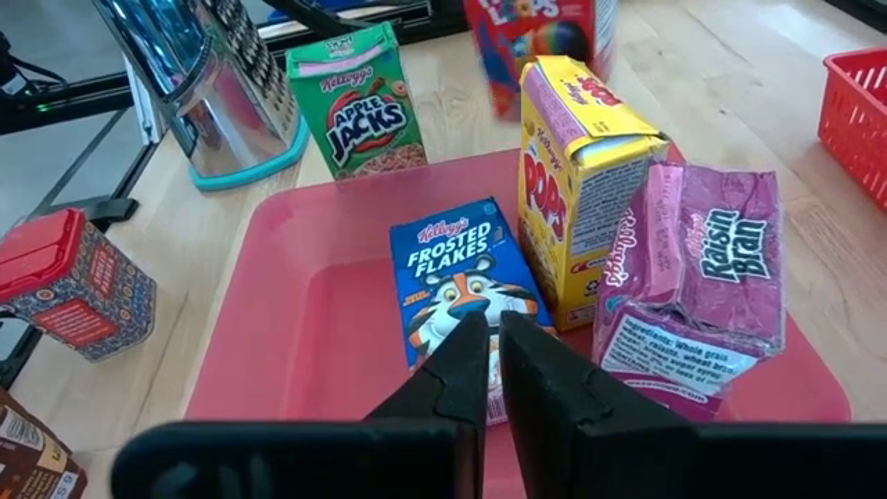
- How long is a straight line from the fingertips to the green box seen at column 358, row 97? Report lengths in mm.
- 235 mm
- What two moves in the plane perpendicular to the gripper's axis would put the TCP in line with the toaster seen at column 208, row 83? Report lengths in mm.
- 207 mm left, then 57 mm up
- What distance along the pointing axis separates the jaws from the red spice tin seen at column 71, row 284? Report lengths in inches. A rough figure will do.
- 6 in
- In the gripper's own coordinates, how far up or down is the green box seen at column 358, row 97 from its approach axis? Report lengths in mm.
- 47 mm up
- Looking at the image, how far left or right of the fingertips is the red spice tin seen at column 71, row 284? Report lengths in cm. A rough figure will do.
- 23 cm left
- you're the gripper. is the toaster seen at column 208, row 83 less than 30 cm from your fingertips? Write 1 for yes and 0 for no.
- 0
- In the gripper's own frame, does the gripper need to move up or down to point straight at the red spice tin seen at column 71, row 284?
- down
